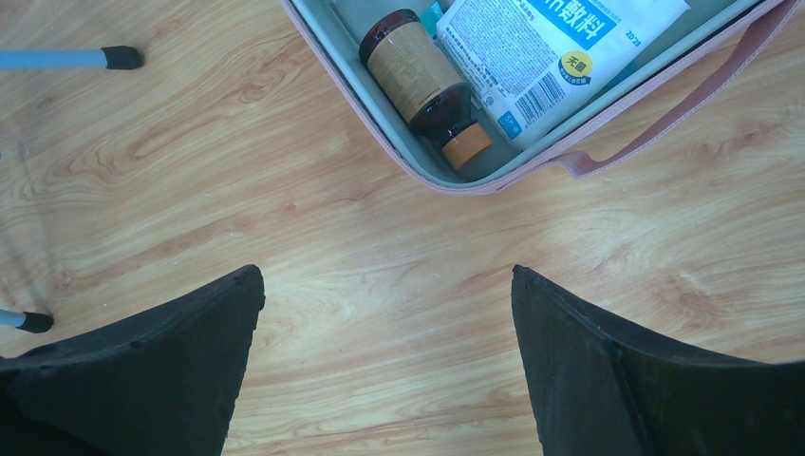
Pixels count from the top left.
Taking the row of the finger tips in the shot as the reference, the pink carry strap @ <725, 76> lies above it.
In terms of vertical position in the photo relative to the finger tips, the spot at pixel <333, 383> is further down.
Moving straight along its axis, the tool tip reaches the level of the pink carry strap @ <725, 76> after 96 mm.
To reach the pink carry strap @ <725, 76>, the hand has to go right.
